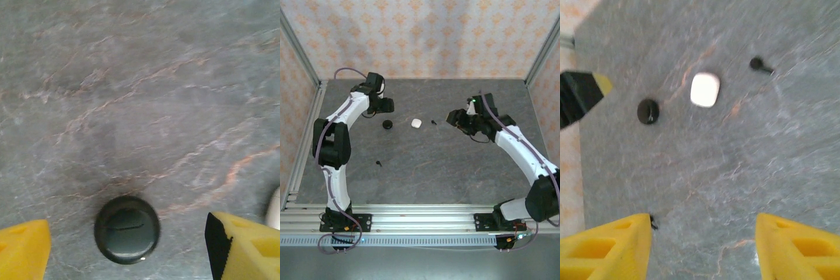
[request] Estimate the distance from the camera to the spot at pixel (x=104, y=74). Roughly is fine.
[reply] 175 millimeters
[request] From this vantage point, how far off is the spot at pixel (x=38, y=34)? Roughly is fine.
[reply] 165 millimeters
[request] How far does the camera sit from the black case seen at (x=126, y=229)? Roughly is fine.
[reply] 161 millimeters
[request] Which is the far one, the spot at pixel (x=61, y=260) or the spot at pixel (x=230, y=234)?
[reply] The spot at pixel (x=61, y=260)
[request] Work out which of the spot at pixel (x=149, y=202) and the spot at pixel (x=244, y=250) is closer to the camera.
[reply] The spot at pixel (x=244, y=250)
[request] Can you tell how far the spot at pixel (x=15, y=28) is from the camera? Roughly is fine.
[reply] 162 millimeters
